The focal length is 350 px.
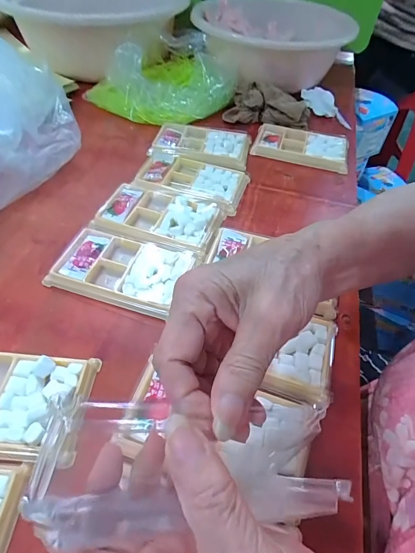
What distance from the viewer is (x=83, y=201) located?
1.342ft

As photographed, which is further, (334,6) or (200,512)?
(334,6)

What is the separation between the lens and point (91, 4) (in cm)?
70.6

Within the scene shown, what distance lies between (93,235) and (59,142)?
0.154m

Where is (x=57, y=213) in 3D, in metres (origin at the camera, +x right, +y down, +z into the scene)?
(-0.172, -0.072, 0.399)

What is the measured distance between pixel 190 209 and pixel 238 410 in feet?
0.930

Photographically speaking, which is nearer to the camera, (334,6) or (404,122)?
(334,6)

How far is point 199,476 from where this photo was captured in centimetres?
13.0

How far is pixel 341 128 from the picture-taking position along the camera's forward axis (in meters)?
0.572

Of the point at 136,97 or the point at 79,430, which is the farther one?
the point at 136,97

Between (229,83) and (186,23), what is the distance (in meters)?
0.136

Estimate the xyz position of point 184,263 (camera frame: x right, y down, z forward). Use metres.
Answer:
(-0.023, -0.013, 0.350)

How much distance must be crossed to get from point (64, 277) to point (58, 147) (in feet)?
0.642

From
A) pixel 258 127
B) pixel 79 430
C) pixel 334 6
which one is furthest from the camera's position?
pixel 334 6

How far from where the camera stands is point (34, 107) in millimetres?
434

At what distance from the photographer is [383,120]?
3.056ft

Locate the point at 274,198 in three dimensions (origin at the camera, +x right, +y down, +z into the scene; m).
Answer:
(0.085, -0.100, 0.441)

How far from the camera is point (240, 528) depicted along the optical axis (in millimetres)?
124

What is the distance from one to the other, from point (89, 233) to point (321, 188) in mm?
306

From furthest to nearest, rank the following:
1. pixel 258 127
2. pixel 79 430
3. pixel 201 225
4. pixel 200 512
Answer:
pixel 258 127
pixel 201 225
pixel 79 430
pixel 200 512

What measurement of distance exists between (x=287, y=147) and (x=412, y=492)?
0.424m

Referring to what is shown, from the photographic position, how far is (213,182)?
1.427ft

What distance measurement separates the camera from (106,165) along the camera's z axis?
0.458 m
